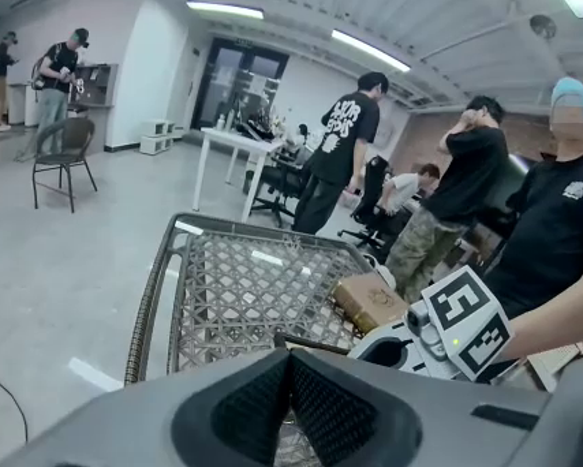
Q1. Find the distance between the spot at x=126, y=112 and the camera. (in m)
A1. 2.47 metres

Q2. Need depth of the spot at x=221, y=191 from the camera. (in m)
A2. 2.57 metres

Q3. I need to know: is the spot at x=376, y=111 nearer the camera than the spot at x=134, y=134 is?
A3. Yes

